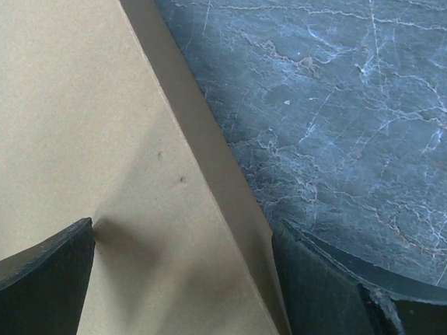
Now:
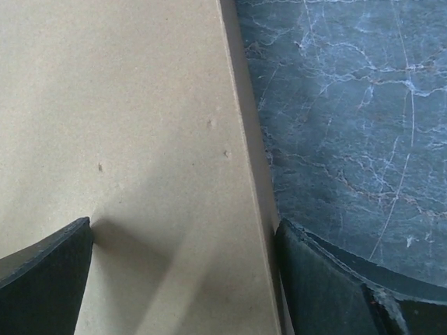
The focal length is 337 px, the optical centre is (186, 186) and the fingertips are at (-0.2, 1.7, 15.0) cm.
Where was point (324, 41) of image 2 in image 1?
[391, 70]
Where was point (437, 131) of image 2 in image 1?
out of view
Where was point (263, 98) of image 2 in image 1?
[312, 123]
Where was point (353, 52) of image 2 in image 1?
[423, 88]
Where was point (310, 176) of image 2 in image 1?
[358, 218]
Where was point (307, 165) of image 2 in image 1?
[356, 206]
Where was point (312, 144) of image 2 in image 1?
[365, 185]
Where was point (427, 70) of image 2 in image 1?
out of view
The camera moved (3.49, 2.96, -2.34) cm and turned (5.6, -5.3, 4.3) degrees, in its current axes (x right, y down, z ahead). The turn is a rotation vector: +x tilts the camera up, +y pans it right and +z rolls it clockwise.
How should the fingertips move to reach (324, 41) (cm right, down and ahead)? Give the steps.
Same point in image 1: (391, 70)
Lens distortion: small
Without the rotation = (391, 70) rotated by (-5.6, 5.3, -4.3) degrees = (420, 83)
Parallax in x = 420 - 324 = 96 px
Pixels from centre = 420 - 186 = 234 px
Depth = (focal length * move right - pixels from centre * move ahead) / parallax = (337 * 3.49 - 234 * (-2.34)) / 96 = (1176.13 - (-547.56)) / 96 = 1723.69 / 96 = 18.0 cm
Right of the camera = (x - centre x) * depth / focal length = (324 - 186) * 18.0 / 337 = 7.4 cm
Down from the camera = (y - centre y) * depth / focal length = (41 - 186) * 18.0 / 337 = -7.7 cm
From the fingertips = (right, down, depth) - fingertips = (7.4, -7.7, 18.0) - (-0.2, 1.7, 15.0) = (7.6, -9.4, 3.0) cm
Would closing now pinch that exact spot? no
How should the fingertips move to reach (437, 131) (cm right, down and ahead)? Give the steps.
Same point in image 1: out of view, so can't triangulate
Depth ~ 15.1 cm
Right of the camera ~ 11.4 cm
Down from the camera ~ -2.5 cm
From the fingertips = (right, down, depth) - fingertips = (11.4, -2.5, 15.1) - (-0.2, 1.7, 15.0) = (11.6, -4.2, 0.1) cm
Would closing now pinch that exact spot? no
